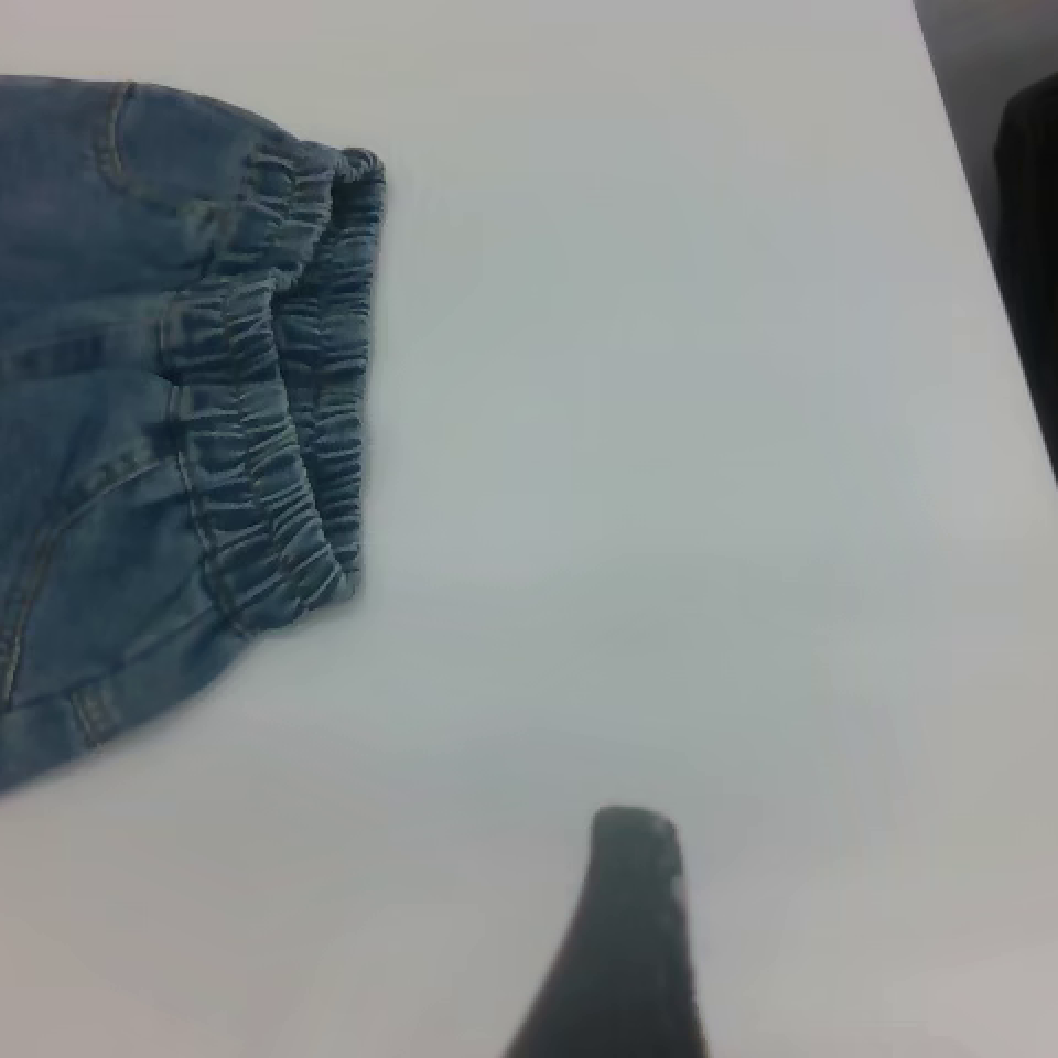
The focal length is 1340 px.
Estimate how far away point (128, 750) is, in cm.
45.2
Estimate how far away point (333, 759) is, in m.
0.443
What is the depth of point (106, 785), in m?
0.445
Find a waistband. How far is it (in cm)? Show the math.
Position in the image: (276, 419)
Opposite edges: (175, 381), (362, 393)
Size in pixels = sqrt((362 - 175)^2 + (393 - 381)^2) = 187 px
Real size ≈ 6.9 cm
Distance = focal length * real size / size in pixels = 1340 * 6.9 / 187 = 49.4 cm
